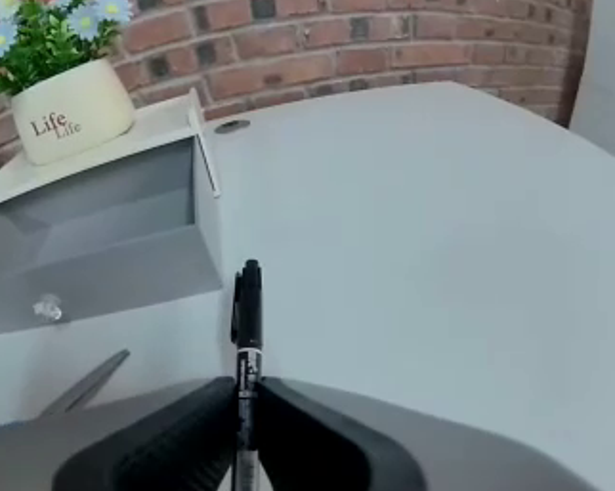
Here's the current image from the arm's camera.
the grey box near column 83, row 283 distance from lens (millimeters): 142
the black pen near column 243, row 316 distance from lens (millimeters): 129
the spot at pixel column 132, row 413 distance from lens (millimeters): 65
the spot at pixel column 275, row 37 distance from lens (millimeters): 435
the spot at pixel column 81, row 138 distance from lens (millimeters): 209
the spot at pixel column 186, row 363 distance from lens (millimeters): 144
